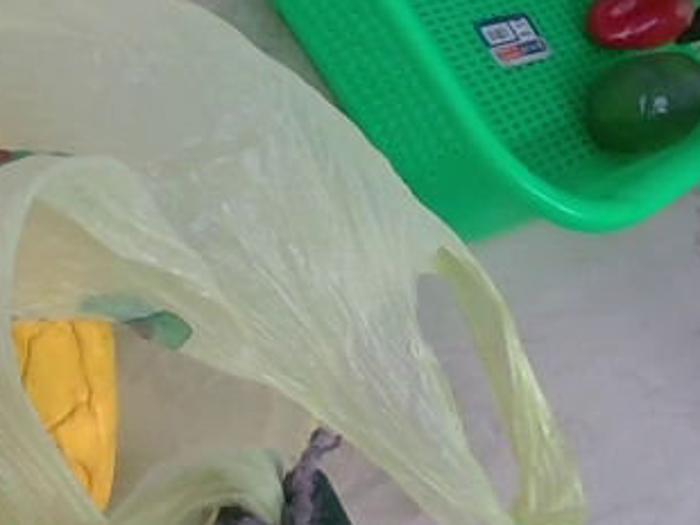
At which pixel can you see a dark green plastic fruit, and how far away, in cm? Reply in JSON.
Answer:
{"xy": [653, 98], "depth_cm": 52.2}

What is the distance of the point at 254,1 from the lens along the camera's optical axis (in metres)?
0.472

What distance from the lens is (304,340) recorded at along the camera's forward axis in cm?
29.0

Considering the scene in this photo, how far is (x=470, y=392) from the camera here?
432 millimetres

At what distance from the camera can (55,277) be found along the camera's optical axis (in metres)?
0.243

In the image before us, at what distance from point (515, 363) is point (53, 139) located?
20.1 centimetres

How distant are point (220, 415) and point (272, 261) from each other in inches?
4.01

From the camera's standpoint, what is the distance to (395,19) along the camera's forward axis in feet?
1.229

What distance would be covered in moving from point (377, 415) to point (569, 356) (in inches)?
7.84

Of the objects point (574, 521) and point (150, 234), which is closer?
point (150, 234)

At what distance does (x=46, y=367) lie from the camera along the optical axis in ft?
0.937

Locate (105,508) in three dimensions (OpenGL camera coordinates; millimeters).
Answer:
(-83, -83, -297)

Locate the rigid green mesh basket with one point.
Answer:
(388, 10)

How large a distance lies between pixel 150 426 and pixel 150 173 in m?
0.125

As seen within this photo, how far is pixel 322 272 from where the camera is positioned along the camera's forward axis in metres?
0.291

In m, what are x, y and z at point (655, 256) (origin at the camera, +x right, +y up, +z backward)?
(0.181, 0.004, -0.546)

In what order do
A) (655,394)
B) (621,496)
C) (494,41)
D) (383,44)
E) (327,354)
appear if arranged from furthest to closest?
(494,41), (655,394), (621,496), (383,44), (327,354)

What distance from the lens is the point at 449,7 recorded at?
547 mm

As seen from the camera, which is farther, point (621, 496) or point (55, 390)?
point (621, 496)
